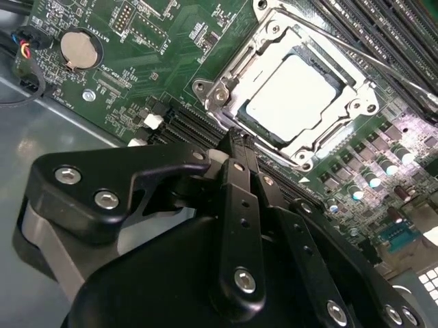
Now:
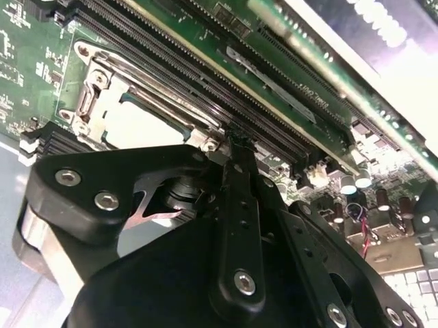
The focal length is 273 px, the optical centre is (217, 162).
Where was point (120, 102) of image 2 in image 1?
[284, 58]
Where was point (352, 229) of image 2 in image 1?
out of view
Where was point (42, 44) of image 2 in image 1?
[214, 1]
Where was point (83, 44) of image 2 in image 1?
out of view
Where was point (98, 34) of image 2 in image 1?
out of view
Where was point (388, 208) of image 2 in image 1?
out of view
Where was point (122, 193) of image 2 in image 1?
on the gripper
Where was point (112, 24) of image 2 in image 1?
out of view
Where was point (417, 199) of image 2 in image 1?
out of view
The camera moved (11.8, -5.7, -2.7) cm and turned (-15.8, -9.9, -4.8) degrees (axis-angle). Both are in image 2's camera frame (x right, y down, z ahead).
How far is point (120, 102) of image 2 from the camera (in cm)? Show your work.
Match in image 1: (284, 58)
Lens distortion: small
Without the rotation = (284, 58) rotated by (15.8, 9.9, 4.8) degrees = (368, -43)
Disparity in x = 368 - 120 = 248 px
Pixels from centre = 368 - 217 = 151 px
Depth = (focal length * move right - pixels from centre * move ahead) / disparity = (273 * 11.8 - 151 * (-2.7)) / 248 = (3221.4 - (-407.7)) / 248 = 3629.1 / 248 = 14.6 cm
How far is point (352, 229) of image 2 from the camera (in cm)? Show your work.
Match in image 1: out of view, so can't triangulate
Depth by eye ≈ 18.1 cm
